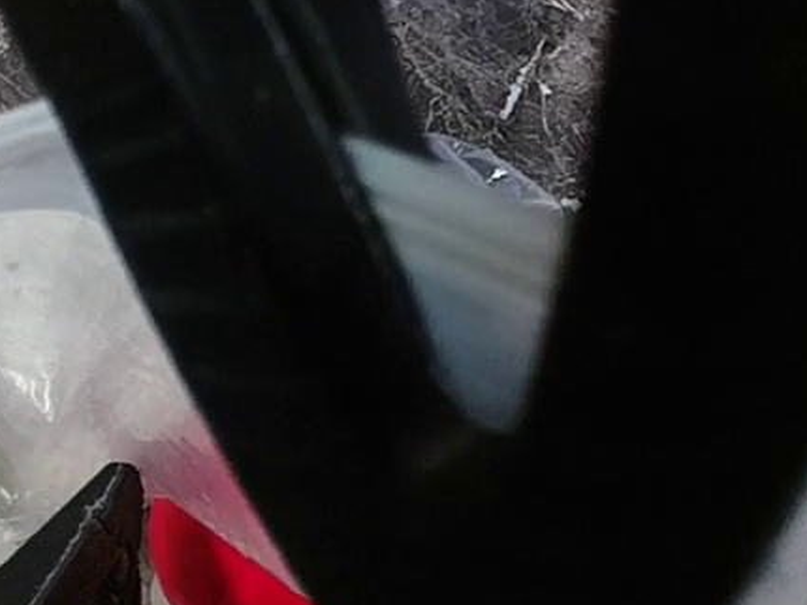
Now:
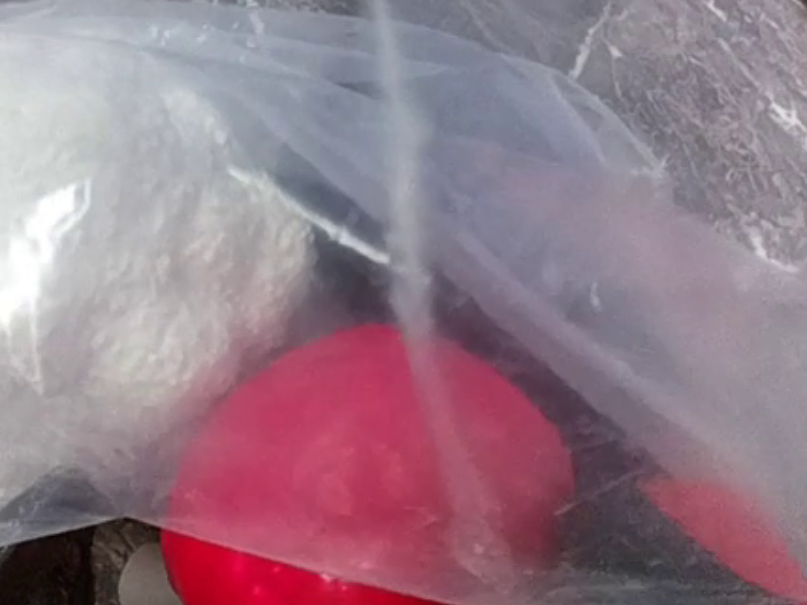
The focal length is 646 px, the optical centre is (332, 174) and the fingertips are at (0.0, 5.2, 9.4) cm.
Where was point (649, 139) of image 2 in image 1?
[572, 170]
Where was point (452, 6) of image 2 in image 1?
[396, 57]
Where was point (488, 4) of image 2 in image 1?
[429, 52]
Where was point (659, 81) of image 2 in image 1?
[585, 114]
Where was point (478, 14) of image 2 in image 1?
[420, 63]
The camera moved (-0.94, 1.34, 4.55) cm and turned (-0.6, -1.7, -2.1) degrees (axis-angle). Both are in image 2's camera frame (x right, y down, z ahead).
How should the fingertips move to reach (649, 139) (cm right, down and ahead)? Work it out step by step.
Match in image 1: (572, 170)
Lens distortion: too large to triangulate
Estimated depth ≈ 25.3 cm
Right of the camera ≈ 13.6 cm
Down from the camera ≈ -1.5 cm
From the fingertips = (right, down, depth) - fingertips = (13.6, -1.5, 25.3) - (0.0, 5.2, 9.4) = (13.6, -6.7, 15.9) cm
Between the fingers? no
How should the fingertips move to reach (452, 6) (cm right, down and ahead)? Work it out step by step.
Match in image 1: (396, 57)
Lens distortion: too large to triangulate
Estimated depth ≈ 28.6 cm
Right of the camera ≈ 5.5 cm
Down from the camera ≈ -7.7 cm
From the fingertips = (right, down, depth) - fingertips = (5.5, -7.7, 28.6) - (0.0, 5.2, 9.4) = (5.5, -12.9, 19.2) cm
Between the fingers? no
